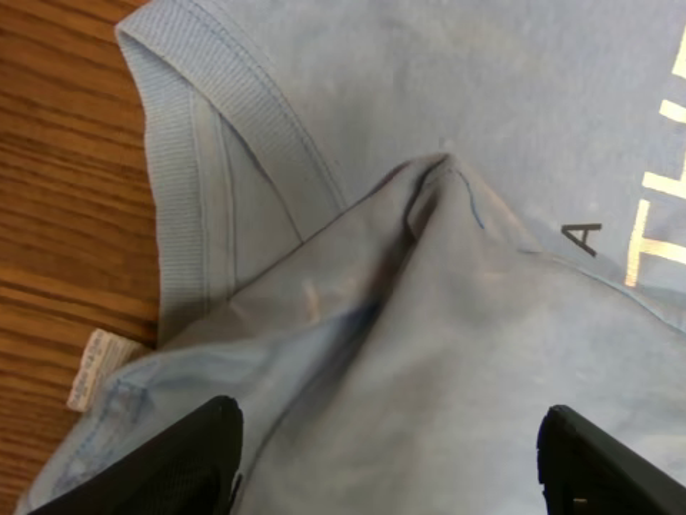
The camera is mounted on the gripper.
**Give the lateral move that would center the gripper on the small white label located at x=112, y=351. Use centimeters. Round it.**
9 cm to the left

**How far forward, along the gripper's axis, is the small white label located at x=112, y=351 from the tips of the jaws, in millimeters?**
48 mm

